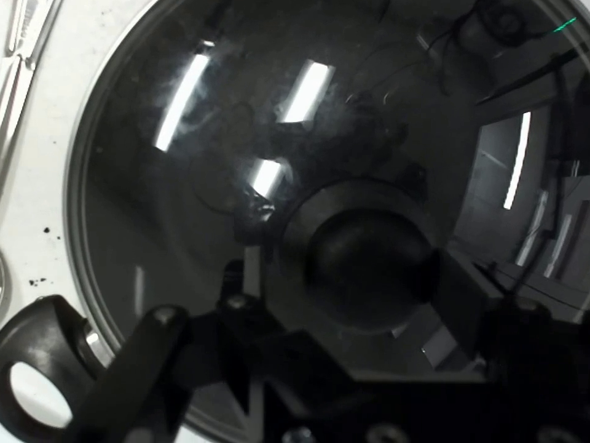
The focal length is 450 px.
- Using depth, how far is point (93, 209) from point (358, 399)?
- around 14.5 cm
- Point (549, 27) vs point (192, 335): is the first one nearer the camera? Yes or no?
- no
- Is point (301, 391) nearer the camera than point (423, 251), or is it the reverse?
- point (301, 391)
